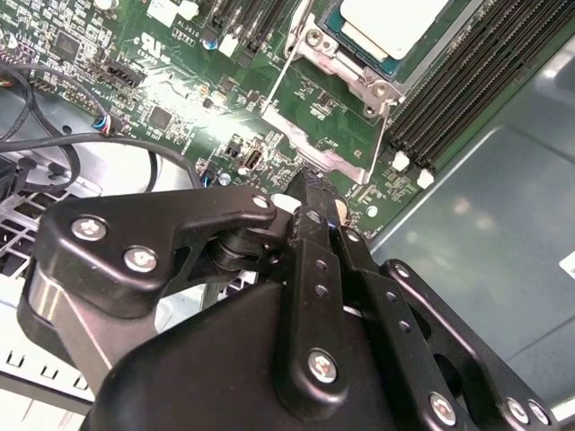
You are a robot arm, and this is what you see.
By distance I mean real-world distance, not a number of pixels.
Between point (76, 229) and point (529, 289), the distance is 0.161 metres.
Between point (57, 19) and point (286, 233), the distance is 0.175 metres.
Between point (393, 312) and point (300, 297), the distance is 0.027 metres.
